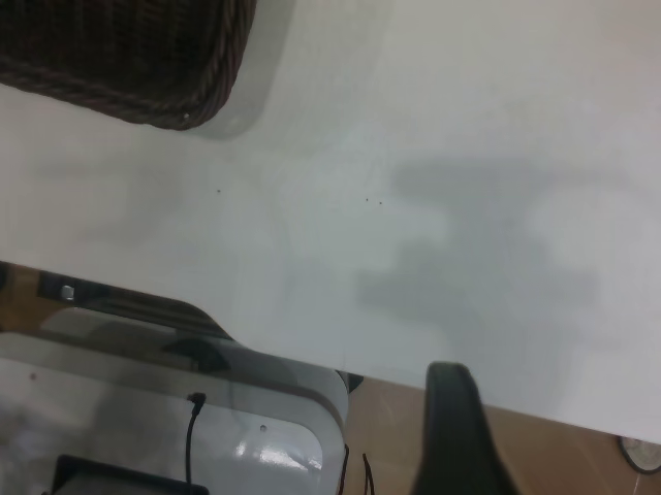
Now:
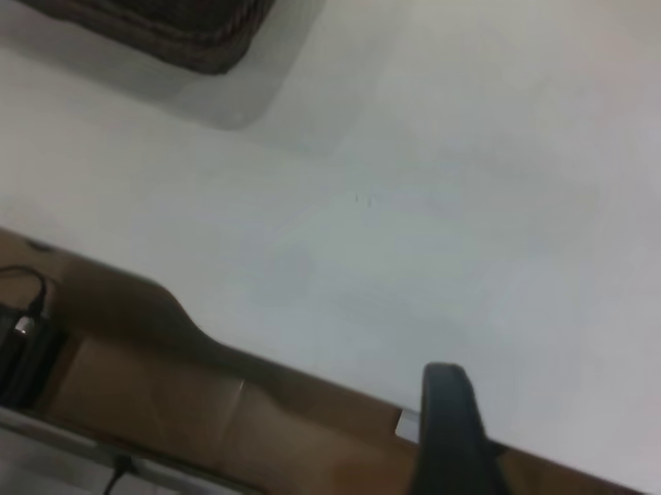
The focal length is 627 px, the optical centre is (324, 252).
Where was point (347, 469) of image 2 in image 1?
hidden
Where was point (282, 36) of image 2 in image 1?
[265, 20]
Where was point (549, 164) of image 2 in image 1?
[565, 134]
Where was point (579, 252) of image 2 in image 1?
[595, 227]
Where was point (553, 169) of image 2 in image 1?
[568, 140]
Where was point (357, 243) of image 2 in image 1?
[370, 245]
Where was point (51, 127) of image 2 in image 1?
[55, 160]
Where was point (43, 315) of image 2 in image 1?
hidden
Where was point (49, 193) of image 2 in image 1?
[71, 229]
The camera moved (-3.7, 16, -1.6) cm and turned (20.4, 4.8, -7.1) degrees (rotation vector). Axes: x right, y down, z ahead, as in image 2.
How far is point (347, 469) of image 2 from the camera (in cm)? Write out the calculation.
Same point in image 1: hidden, so can't triangulate
Estimated depth ≈ 129.5 cm
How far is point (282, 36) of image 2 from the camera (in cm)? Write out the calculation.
Same point in image 1: (265, 20)
Lens distortion: small
Corrected for the turn = (265, 20) rotated by (-20.4, -4.8, 7.1) degrees = (231, 243)
Shift in y = 243 - 36 = 207 px
Pixels from centre = 243 - 252 = -9 px
Depth = (focal length * move down - pixels from centre * move ahead) / shift = (627 * 16 - (-9) * (-1.6)) / 207 = (10032 - 14.4) / 207 = 10017.6 / 207 = 48.4 cm
